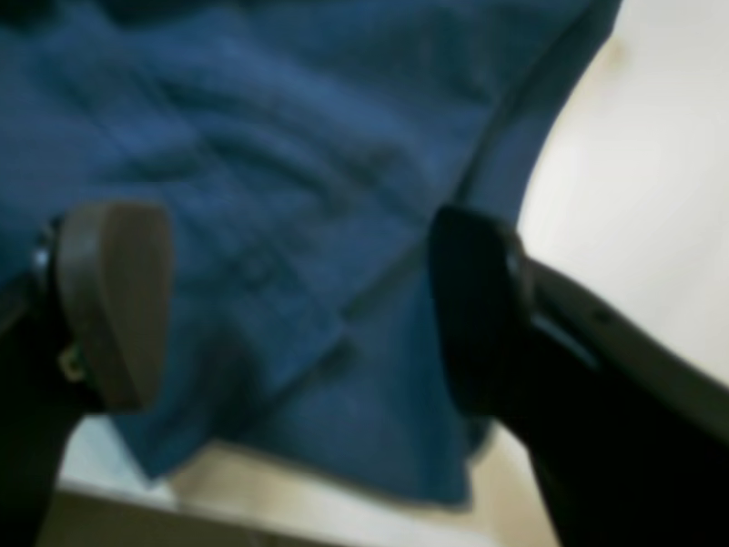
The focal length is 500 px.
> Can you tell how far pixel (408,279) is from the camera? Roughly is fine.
Roughly 18 cm from the viewpoint.
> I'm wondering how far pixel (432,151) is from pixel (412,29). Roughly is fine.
Approximately 4 cm.
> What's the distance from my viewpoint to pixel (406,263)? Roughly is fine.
The depth is 17 cm.
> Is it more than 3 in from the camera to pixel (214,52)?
Yes.
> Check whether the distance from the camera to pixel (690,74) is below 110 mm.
No.
